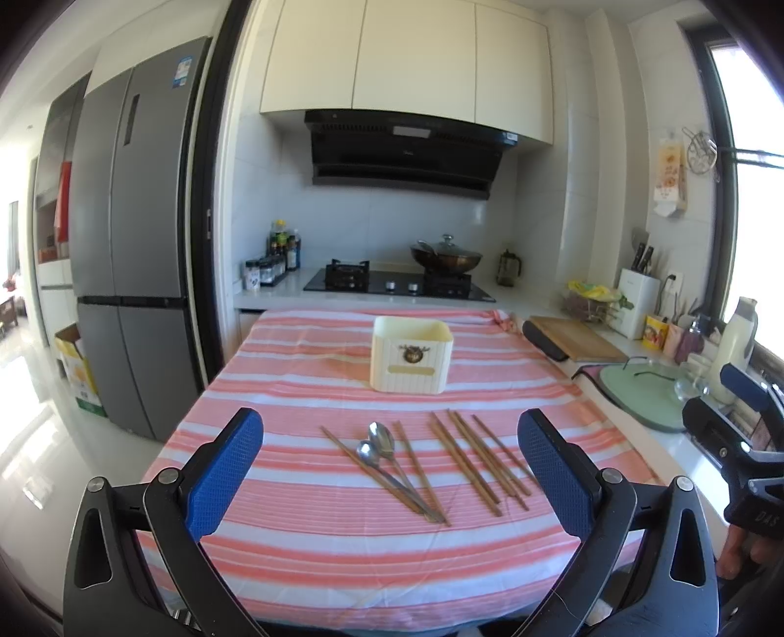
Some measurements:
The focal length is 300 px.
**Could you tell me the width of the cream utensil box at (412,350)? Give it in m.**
Approximately 0.156 m.

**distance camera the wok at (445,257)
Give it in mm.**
Approximately 1154 mm.

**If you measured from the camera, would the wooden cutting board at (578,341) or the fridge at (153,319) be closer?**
The wooden cutting board.

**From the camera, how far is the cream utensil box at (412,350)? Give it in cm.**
Approximately 58.0 cm.

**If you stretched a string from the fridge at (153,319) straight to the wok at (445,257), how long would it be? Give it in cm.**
Approximately 119.5 cm.

